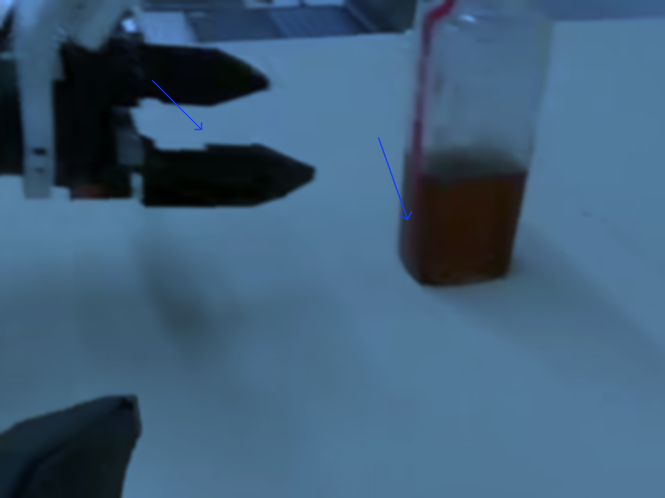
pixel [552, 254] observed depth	18.1 inches
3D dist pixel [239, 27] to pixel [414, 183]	24.4 inches
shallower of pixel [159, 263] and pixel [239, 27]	pixel [159, 263]
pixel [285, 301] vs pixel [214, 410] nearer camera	pixel [214, 410]
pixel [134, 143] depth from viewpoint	14.0 inches
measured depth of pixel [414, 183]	16.3 inches
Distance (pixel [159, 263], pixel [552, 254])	8.0 inches
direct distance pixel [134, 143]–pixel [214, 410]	4.4 inches
